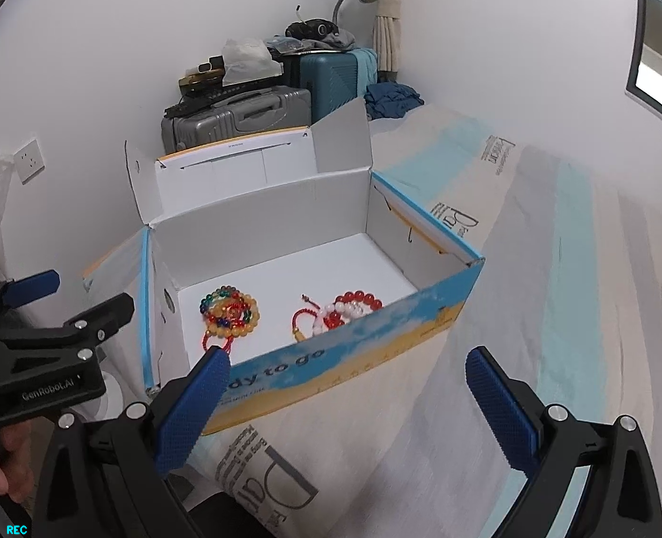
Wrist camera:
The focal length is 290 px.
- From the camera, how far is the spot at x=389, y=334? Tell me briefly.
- Maybe 28.2 centimetres.
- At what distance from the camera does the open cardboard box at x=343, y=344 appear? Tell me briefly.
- 25.0 centimetres from the camera.
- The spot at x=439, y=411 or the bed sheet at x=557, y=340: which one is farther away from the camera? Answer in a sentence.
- My answer is the bed sheet at x=557, y=340.
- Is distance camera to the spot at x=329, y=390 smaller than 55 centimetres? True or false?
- true
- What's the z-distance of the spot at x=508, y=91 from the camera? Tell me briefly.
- Around 84.2 centimetres.
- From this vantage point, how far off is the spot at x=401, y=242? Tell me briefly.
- Close to 41.6 centimetres.
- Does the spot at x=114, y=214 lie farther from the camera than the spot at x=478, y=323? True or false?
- true
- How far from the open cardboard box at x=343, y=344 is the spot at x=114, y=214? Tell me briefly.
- Around 91.3 centimetres.
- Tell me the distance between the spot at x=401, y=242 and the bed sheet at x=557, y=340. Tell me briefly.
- approx 29.9 centimetres
